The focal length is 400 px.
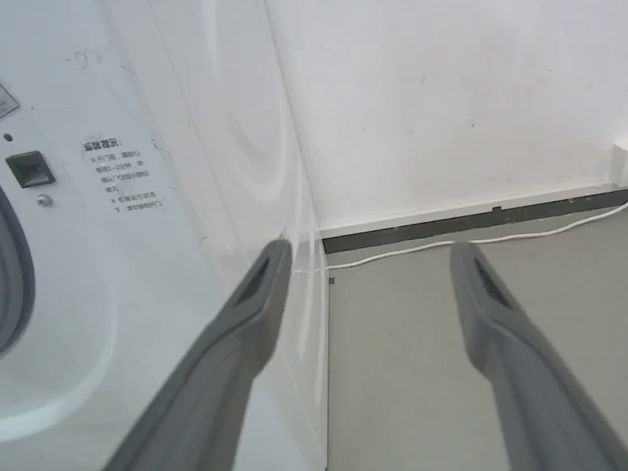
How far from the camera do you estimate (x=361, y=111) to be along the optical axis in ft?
2.452

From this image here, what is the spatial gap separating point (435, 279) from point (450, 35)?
45.7cm

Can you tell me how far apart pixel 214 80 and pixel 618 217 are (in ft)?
2.889

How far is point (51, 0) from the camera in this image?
197mm

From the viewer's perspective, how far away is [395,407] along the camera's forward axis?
1.928 feet

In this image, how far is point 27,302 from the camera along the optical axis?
33.7 centimetres

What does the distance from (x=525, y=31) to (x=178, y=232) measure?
0.704 meters

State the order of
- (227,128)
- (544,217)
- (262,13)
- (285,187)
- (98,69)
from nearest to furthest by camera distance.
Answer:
(98,69) → (227,128) → (285,187) → (262,13) → (544,217)

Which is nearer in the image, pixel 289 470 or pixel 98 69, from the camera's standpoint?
pixel 98 69

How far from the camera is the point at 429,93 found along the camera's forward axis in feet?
2.362

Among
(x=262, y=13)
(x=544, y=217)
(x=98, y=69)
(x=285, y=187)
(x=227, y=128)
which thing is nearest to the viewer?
(x=98, y=69)

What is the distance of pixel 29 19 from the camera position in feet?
0.662

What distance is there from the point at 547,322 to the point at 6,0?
742mm

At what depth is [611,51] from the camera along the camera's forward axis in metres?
0.660

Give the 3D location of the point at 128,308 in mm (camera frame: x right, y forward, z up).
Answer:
(-134, 304, -53)

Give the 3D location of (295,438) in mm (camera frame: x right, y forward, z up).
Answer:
(-18, 405, -205)

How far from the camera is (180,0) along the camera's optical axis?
0.942 ft

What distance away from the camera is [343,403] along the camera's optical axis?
2.018ft

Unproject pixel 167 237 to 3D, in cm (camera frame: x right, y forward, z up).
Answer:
(-9.4, 26.8, -0.1)

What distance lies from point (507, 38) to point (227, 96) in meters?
0.568

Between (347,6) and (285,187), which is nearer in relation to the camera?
(285,187)

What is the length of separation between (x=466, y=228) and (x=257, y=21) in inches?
23.34

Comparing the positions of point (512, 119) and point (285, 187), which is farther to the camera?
point (512, 119)
